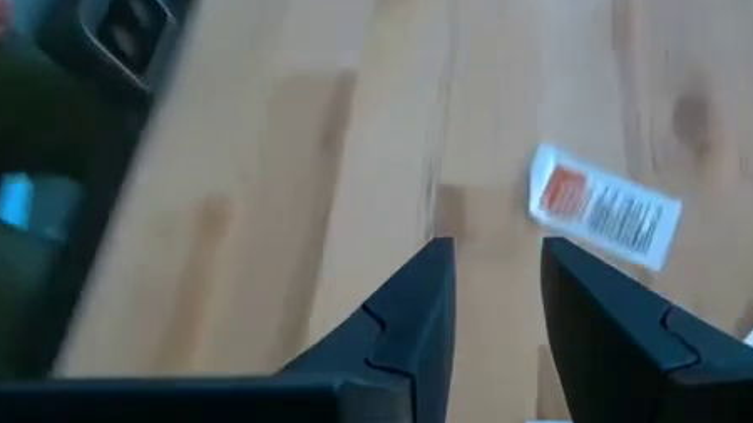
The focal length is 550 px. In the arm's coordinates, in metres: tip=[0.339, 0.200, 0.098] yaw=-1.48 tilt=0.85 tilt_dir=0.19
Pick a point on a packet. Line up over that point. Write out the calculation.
Packet: at (603, 211)
Going straight down, the gripper lands at: (512, 351)
Gap right in the image ≈ 0.040 m
Gap up in the image ≈ 0.057 m
Image right, in the arm's axes = (cos(yaw), sin(yaw)) = (cos(-1.48), sin(-1.48)) = (0.091, -0.996)
Image up, in the arm's axes = (-sin(yaw), cos(yaw)) = (0.996, 0.091)
Move = gap right · image right + gap up · image up = 0.040 · (0.091, -0.996) + 0.057 · (0.996, 0.091) = (0.060, -0.035) m
Target = tip + move = (0.339, 0.200) + (0.060, -0.035) = (0.399, 0.165) m
Distance to move = √(0.060² + (-0.035)²) = 0.069 m
Lined up to begin with (within 0.02 m)? 0.069 ≥ 0.02, so no
